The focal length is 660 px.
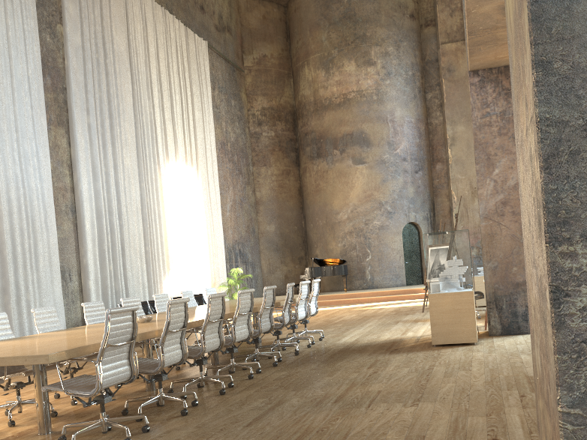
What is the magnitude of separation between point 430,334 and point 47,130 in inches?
328

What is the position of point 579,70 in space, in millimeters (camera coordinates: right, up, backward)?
(908, 473, -2156)

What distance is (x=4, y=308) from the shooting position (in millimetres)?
11087

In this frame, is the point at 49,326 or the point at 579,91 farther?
the point at 49,326

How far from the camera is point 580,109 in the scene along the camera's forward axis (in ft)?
7.04

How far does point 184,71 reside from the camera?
19.5 m

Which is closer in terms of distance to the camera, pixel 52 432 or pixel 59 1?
pixel 52 432

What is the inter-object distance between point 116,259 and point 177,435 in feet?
33.3

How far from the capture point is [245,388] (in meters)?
6.76

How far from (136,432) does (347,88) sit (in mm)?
20215

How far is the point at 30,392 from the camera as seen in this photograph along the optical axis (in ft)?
25.5

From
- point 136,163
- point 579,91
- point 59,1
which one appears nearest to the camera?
point 579,91

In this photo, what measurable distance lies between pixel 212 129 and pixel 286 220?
18.4 ft

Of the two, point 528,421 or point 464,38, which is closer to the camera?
point 528,421

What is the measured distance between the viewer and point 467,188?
1646 cm

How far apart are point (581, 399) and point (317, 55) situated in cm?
2350

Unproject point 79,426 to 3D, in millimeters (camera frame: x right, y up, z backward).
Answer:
(-1651, -1592, -4965)

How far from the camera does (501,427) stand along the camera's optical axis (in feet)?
14.3

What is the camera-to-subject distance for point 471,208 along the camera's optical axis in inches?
646

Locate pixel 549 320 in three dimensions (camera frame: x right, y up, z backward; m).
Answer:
(0.86, -0.34, -2.18)

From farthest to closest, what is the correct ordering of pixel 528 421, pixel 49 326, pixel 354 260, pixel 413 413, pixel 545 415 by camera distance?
pixel 354 260
pixel 49 326
pixel 413 413
pixel 528 421
pixel 545 415

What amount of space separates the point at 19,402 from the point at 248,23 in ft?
70.6

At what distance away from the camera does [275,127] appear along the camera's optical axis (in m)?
25.6
